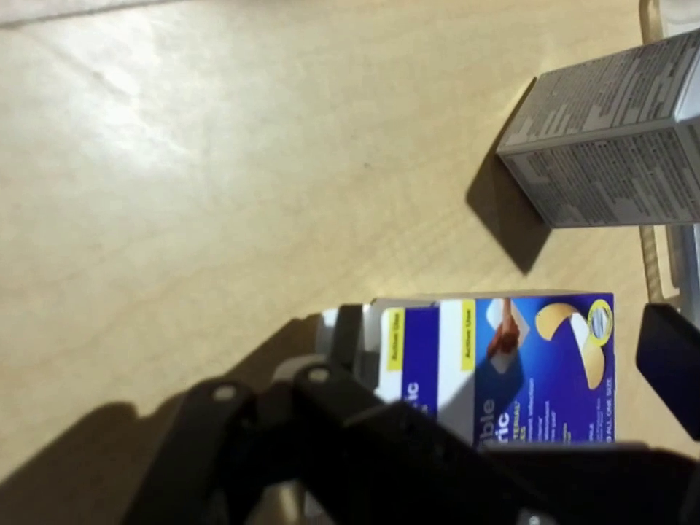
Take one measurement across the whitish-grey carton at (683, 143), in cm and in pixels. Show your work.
Real span ≈ 6.7 cm
Endpoints: (674, 36), (691, 222)
Span in pixels = √((691 − 674)² + (222 − 36)²) = 187 px
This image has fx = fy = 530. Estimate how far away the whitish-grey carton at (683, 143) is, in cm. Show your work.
Depth = focal length × real span / span in pixels = 530 × 6.7 / 187 = 19.0 cm
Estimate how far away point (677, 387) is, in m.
0.132
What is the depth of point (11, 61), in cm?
12.0
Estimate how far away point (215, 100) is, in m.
0.150
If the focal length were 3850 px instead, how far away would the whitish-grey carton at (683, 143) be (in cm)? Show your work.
Depth = focal length × real span / span in pixels = 3850 × 6.7 / 187 = 137.9 cm
